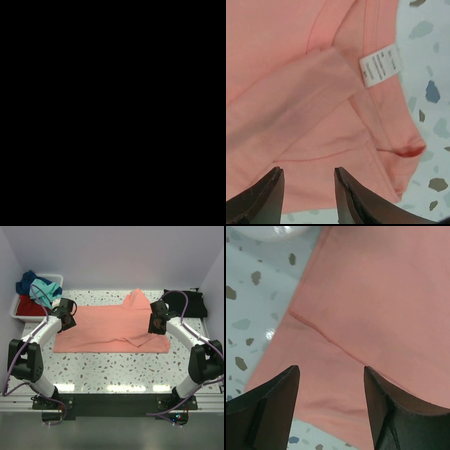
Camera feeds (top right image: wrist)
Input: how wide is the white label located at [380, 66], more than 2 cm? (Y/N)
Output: Y
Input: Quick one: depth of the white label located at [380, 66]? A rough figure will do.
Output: 8 in
